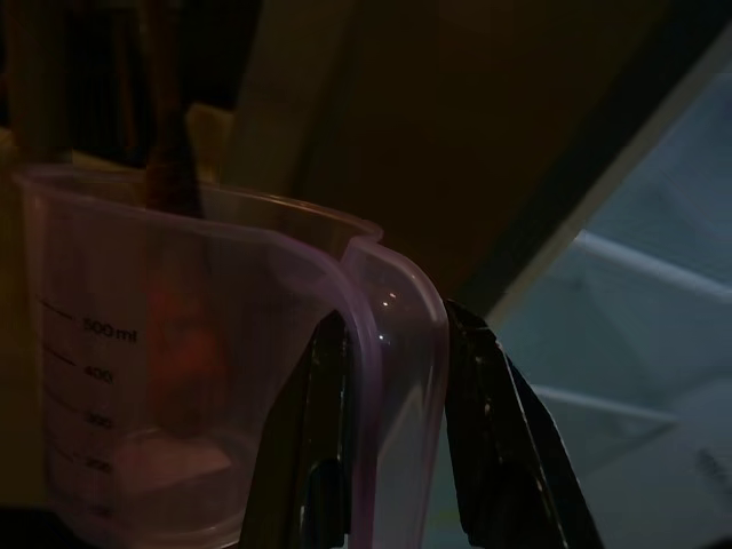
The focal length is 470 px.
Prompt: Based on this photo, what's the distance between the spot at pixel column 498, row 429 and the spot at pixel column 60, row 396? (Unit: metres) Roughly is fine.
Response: That's roughly 0.11 m.

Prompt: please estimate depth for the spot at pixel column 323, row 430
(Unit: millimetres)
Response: Its depth is about 68 mm.

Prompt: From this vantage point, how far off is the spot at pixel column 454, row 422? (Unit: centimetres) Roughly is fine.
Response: About 9 cm from the camera.

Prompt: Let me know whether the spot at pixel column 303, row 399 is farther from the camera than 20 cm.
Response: no

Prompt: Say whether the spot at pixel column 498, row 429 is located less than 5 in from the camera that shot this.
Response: yes

